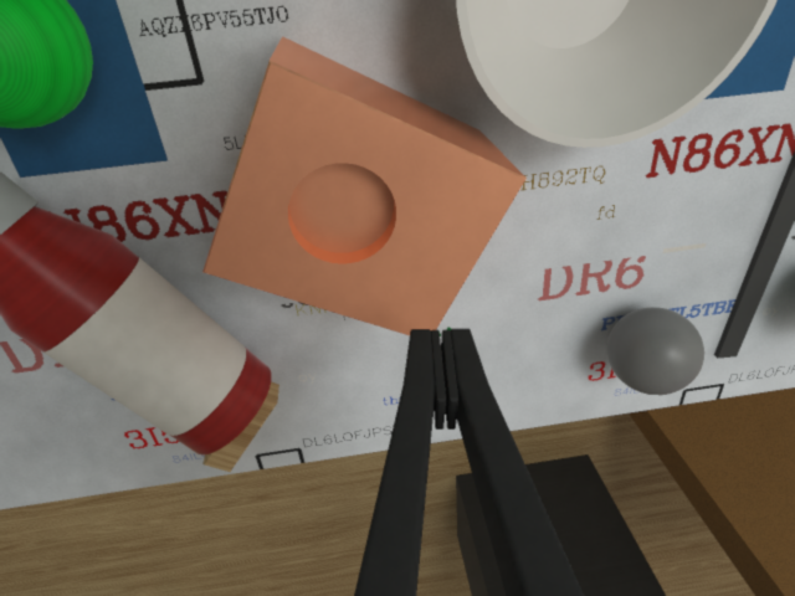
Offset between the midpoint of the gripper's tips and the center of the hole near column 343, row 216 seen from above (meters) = 0.028
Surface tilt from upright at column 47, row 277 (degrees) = 52
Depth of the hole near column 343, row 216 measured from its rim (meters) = 0.007
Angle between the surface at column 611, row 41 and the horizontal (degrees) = 57
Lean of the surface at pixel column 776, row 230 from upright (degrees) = 89
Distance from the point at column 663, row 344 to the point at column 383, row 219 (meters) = 0.138
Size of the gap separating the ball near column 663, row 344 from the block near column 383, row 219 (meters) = 0.098
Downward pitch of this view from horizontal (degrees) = 57
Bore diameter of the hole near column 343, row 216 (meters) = 0.031
